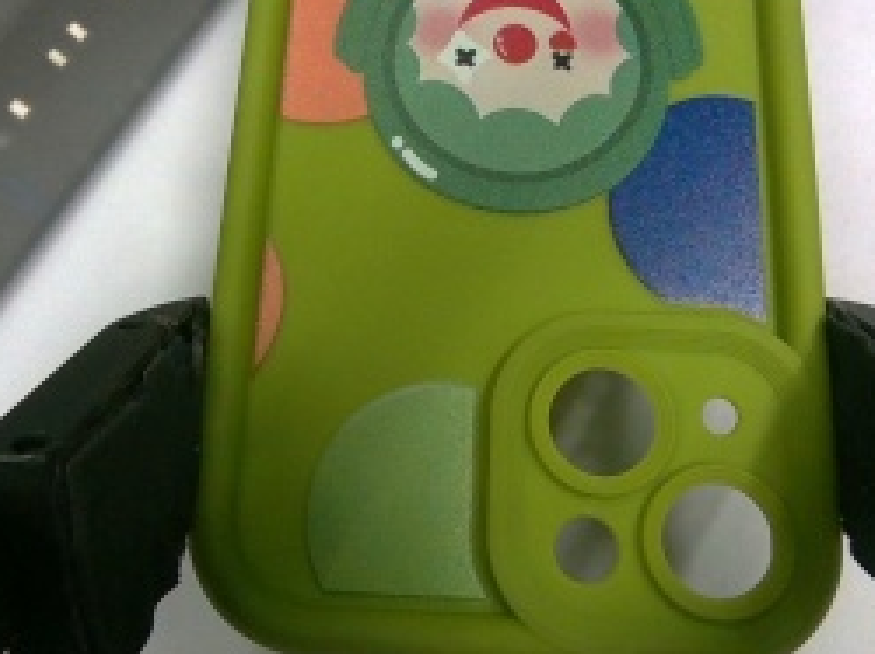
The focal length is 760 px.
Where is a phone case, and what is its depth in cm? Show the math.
Location: (516, 414)
Edge pixels: (218, 285), (820, 285)
Size in the image = 820 - 218 = 602 px
Real size ≈ 6.9 cm
Depth = focal length * real size / size in the image = 760 * 6.9 / 602 = 8.7 cm
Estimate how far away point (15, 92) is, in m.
0.153
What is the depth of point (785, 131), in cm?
9.0
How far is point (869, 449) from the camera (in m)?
0.079
